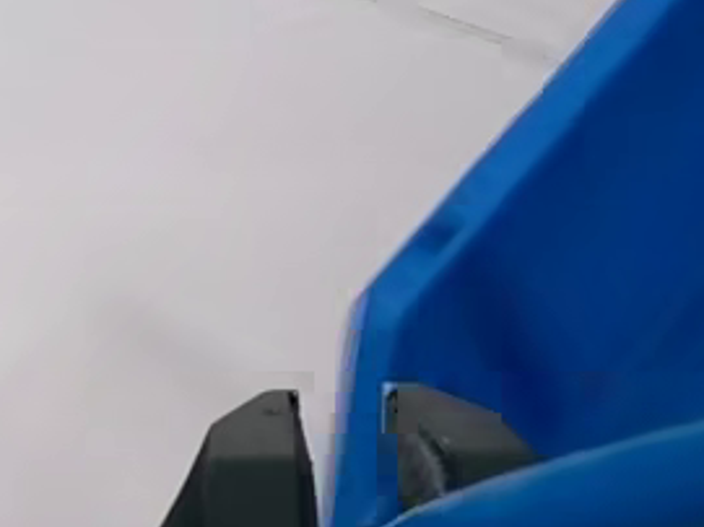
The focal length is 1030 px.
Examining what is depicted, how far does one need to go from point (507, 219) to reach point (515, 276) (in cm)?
1.3

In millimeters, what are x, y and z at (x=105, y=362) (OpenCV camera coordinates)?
(-78, 31, 318)

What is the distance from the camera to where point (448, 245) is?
0.610 ft

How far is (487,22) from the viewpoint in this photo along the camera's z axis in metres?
0.35

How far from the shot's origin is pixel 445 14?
36.0 centimetres

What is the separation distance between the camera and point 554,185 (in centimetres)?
19.9

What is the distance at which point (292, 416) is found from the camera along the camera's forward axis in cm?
8.7

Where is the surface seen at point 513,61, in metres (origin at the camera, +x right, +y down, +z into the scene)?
(0.049, -0.063, 0.332)

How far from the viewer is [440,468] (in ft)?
0.26

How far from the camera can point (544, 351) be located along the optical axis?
0.703 feet

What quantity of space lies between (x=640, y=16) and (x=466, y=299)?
0.07 meters

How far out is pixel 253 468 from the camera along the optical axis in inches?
3.01

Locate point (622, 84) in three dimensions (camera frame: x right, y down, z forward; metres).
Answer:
(0.051, -0.034, 0.204)

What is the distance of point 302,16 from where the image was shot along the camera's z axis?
393 mm
